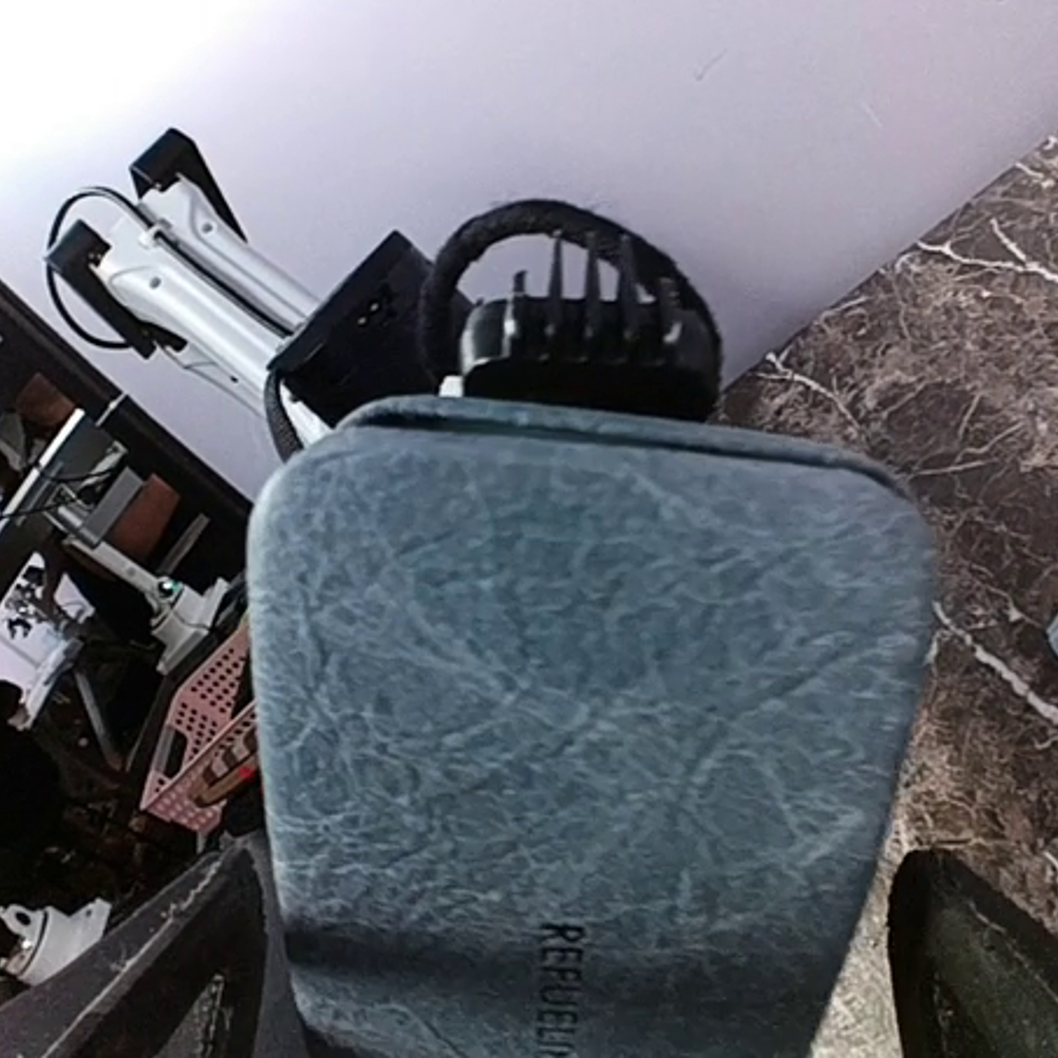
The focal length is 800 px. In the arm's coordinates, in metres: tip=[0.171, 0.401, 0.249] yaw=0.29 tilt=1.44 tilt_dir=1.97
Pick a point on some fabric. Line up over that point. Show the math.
Fabric: pixel (587, 662)
Going straight down, the gripper lands at: (576, 905)
Error right in the picture ≈ 0.031 m
Error up in the picture ≈ -0.001 m
Picture right, in the arm's axes = (cos(yaw), sin(yaw)) = (cos(0.29), sin(0.29)) = (0.958, 0.286)
Picture up, in the arm's axes = (-sin(yaw), cos(yaw)) = (-0.286, 0.958)
Move = error right × picture right + error up × picture up = 0.031 × (0.958, 0.286) + (-0.001) × (-0.286, 0.958) = (0.030, 0.008) m
Goal = tip + move = (0.171, 0.401) + (0.030, 0.008) = (0.201, 0.409) m
Length of the move = √(0.030² + 0.008²) = 0.031 m
Lined up before moving (within 0.02 m)? 0.031 ≥ 0.02, so no
